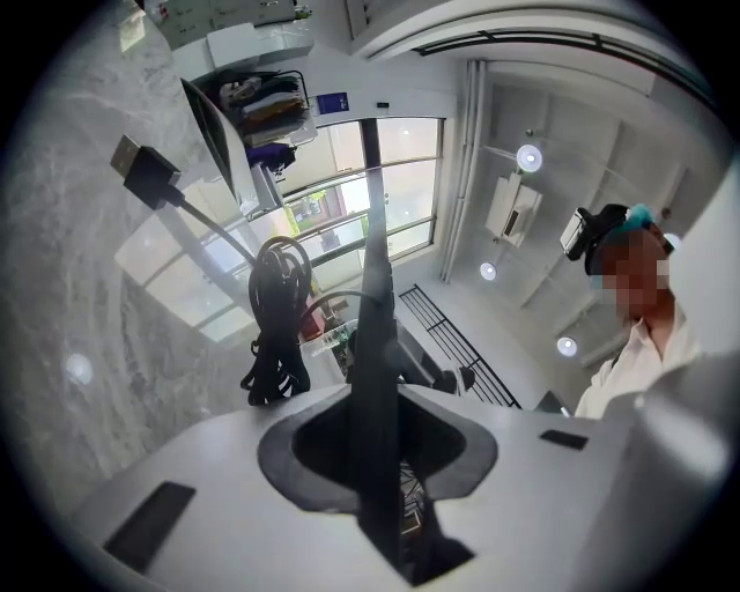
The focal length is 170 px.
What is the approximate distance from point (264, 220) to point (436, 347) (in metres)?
4.974

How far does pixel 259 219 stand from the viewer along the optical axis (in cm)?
260.1

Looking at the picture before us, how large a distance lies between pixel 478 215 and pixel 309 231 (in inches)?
190.46

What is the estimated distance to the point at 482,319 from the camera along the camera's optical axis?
16.530ft

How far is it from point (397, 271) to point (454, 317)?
232.0cm

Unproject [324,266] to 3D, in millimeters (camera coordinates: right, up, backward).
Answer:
(-1115, 777, -4075)

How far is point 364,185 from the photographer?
322.7cm

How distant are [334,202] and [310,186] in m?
0.626

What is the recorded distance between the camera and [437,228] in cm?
488.0

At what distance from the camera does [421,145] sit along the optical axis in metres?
3.012

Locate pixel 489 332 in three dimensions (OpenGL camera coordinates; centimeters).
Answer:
(360.6, -101.5, -477.8)

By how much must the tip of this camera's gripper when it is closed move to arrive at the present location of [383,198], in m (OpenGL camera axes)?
(0.249, 2.241, -3.409)

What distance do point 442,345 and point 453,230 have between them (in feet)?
10.809

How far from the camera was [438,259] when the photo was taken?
570.5 cm

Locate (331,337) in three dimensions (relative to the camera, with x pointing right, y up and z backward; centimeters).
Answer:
(-15.1, -14.3, -65.0)

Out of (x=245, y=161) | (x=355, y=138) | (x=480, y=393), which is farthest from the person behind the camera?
(x=480, y=393)

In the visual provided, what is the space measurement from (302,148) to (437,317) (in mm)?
5277

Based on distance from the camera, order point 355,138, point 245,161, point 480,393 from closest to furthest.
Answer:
point 245,161, point 355,138, point 480,393

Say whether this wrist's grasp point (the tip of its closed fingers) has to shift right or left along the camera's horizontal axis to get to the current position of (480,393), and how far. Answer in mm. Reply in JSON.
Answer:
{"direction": "right", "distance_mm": 2839}

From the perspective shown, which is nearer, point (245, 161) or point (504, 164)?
point (245, 161)

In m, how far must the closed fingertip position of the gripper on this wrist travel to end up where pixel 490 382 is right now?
5.502

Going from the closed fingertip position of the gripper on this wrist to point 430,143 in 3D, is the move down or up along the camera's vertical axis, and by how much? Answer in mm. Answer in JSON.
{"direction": "up", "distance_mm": 3511}

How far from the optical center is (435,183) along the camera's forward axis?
393.2cm

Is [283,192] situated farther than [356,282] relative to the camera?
No

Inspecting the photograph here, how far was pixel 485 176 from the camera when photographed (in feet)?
12.195

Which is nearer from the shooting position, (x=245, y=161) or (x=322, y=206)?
(x=245, y=161)

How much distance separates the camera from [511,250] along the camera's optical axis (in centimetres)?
426.4
